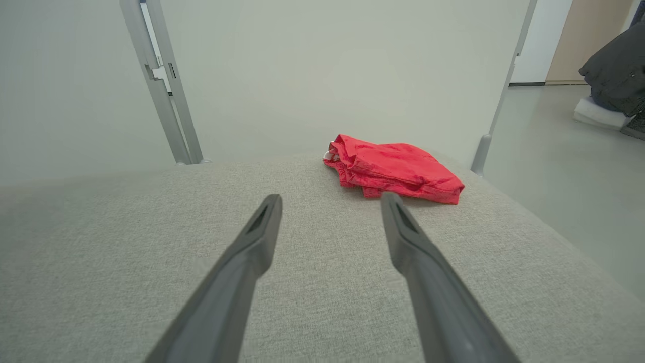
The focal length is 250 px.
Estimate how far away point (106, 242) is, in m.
0.254
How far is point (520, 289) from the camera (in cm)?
21.3
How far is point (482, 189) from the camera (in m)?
0.353
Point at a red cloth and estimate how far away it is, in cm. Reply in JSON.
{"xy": [395, 168], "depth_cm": 31.2}
